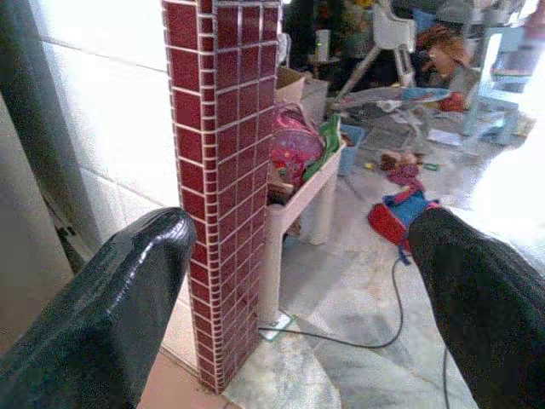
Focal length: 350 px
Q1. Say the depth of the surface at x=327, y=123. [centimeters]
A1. 100.2

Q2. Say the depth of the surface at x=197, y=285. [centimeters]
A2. 61.0

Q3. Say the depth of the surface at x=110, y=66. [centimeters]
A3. 47.7

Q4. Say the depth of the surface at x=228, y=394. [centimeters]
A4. 79.9

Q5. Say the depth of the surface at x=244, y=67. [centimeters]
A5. 45.4

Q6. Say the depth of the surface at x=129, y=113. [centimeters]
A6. 50.0

